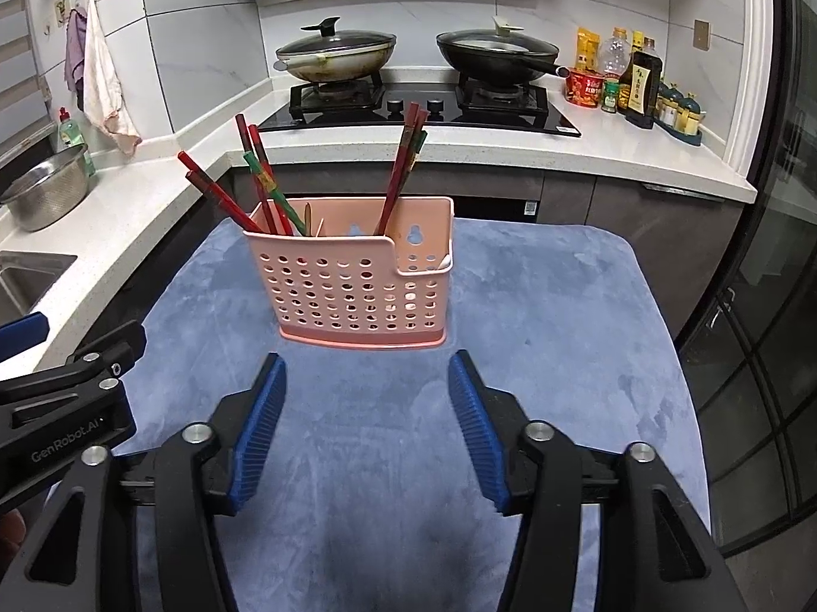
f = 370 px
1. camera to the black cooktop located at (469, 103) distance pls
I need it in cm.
82.4cm
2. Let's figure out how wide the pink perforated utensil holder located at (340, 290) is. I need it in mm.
179mm
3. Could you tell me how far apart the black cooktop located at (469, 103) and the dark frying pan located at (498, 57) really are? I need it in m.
0.153m
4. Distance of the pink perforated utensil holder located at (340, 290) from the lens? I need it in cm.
33.9cm
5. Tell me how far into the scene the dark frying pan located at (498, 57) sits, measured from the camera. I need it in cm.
69.4cm
